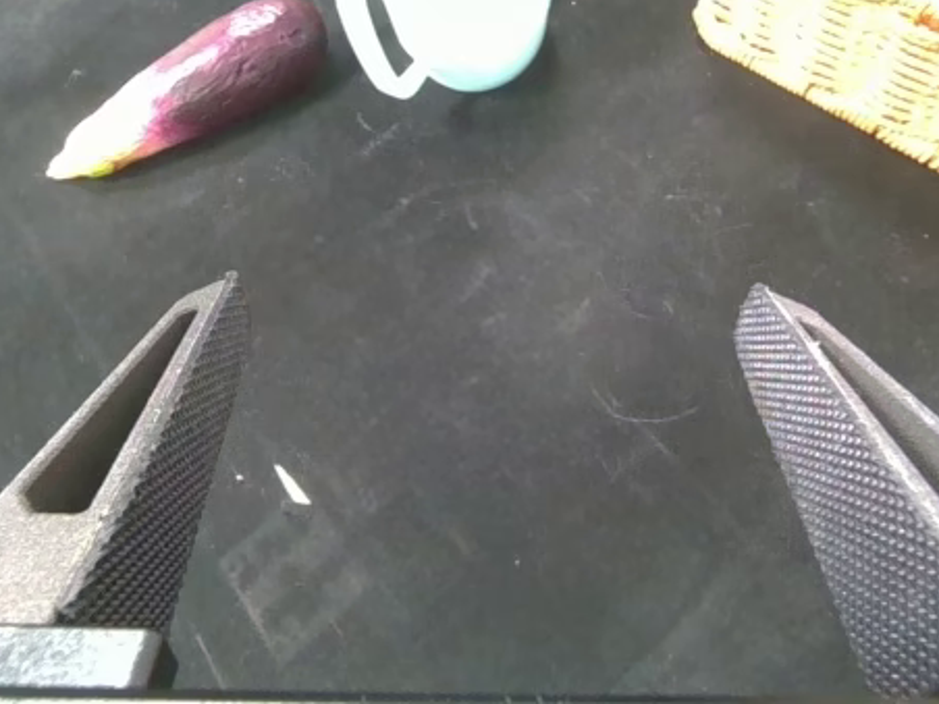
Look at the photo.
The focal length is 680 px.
Would the eggplant be left of centre in a horizontally flipped copy of this image? no
Where, right or left, would the eggplant be in a left-right mirrored copy of the picture? right
